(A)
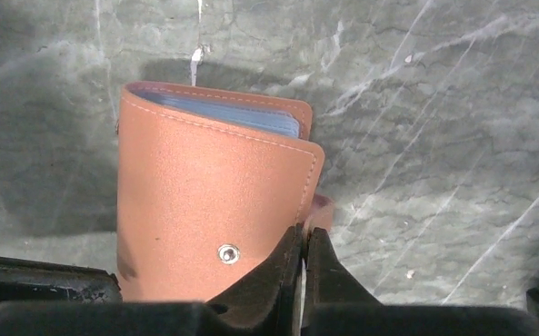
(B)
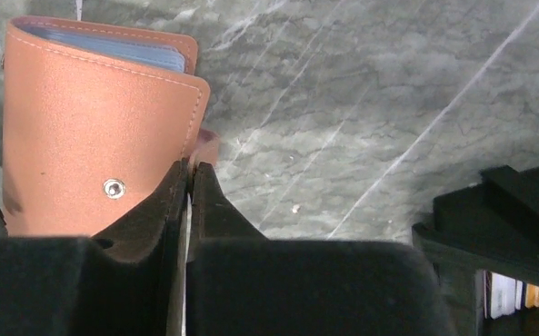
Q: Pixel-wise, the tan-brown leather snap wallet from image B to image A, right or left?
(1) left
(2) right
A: (2) right
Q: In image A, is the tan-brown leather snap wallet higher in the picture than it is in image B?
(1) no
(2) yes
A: (1) no
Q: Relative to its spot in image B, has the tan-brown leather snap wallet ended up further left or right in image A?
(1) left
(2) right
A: (2) right
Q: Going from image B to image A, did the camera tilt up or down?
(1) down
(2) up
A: (2) up
